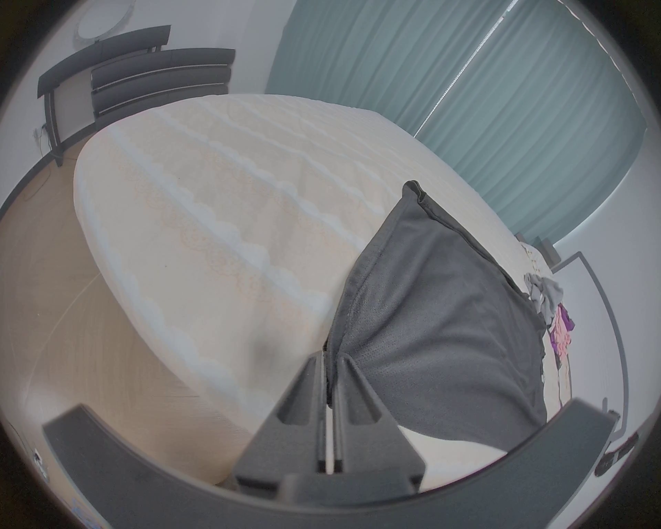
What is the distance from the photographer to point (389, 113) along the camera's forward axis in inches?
46.12

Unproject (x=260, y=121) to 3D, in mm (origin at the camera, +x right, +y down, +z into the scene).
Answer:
(-119, -243, 242)

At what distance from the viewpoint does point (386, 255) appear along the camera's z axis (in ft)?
0.587

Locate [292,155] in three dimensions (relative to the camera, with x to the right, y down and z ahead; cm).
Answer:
(-5.0, -14.4, 21.2)

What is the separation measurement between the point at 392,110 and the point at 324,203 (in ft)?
5.347

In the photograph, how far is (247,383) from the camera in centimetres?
8.7

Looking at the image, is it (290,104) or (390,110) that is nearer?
(290,104)

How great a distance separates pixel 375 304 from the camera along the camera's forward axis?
143 mm

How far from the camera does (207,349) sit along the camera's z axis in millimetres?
86

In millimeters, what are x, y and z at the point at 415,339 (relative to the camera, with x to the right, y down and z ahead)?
(75, 67, 143)

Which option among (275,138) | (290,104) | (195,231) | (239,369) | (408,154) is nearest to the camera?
(239,369)

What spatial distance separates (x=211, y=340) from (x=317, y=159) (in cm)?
24.6

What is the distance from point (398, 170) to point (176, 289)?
42.5cm

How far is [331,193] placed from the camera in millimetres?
200

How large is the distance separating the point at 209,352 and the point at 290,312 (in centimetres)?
5.7

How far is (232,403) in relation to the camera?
3.18 inches

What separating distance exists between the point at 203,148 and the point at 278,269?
0.583ft

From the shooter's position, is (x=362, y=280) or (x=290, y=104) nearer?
(x=362, y=280)

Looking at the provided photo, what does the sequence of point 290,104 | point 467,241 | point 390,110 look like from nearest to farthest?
point 467,241 < point 290,104 < point 390,110

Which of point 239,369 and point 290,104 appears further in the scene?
point 290,104

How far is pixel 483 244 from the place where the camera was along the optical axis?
1.220ft

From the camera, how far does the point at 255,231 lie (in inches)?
5.26

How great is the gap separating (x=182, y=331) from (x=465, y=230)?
42.6cm
